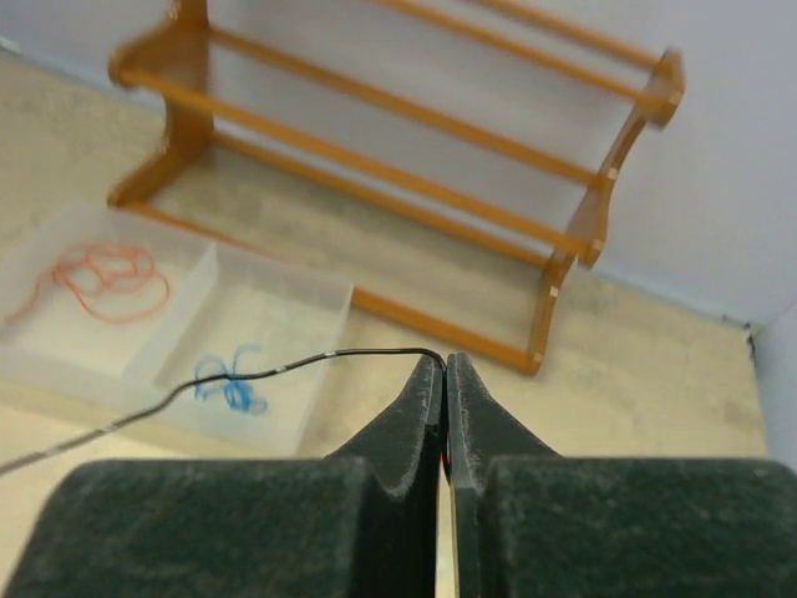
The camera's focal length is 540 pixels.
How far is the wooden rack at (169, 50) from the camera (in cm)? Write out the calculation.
Physical size ≈ 48.7 cm
Edge pixels: (145, 34), (607, 214)
Size in the image = √((607 − 145)² + (214 − 34)²) = 496 px
Distance = focal length × physical size ÷ size in the image = 540 × 48.7 ÷ 496 = 53.0 cm
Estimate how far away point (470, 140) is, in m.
0.599
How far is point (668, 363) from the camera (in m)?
0.669
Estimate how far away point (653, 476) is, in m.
0.033
